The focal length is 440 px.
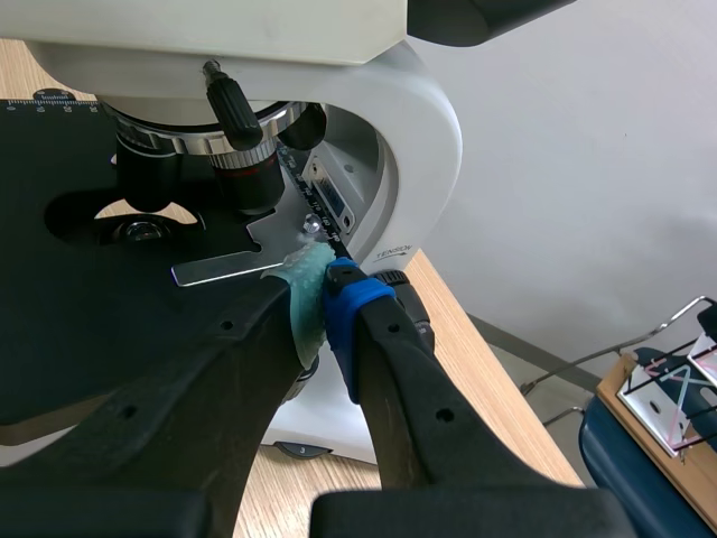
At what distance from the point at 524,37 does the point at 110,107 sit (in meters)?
0.88

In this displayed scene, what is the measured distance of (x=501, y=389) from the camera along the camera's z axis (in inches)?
17.36

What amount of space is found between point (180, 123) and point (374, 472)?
0.988 ft

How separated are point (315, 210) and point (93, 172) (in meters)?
0.10

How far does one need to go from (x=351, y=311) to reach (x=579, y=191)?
107.5 cm

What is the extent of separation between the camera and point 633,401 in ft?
3.00

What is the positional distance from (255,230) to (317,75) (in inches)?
3.32

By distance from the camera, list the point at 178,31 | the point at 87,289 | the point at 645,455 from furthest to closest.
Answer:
the point at 645,455 → the point at 87,289 → the point at 178,31

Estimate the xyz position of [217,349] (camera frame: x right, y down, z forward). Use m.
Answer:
(-0.027, 0.015, 0.081)

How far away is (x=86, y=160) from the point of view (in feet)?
0.59

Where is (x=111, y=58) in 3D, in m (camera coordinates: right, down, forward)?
(-0.058, -0.048, 0.099)

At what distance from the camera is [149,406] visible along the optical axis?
0.214ft

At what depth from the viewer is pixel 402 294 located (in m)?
0.25

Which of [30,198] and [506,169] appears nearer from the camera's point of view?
[30,198]

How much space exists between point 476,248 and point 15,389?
117.2 centimetres

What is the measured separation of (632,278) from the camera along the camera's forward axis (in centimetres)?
116.5

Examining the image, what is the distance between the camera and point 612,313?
1.26m

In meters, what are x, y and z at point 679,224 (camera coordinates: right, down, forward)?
(0.744, -0.099, 1.026)

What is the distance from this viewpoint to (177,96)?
4.39 inches

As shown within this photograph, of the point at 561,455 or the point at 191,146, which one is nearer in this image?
the point at 191,146

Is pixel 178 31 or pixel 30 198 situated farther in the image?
pixel 30 198

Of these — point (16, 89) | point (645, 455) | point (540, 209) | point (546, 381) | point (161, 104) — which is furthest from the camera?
point (546, 381)

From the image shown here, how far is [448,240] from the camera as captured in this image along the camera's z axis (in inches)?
47.95
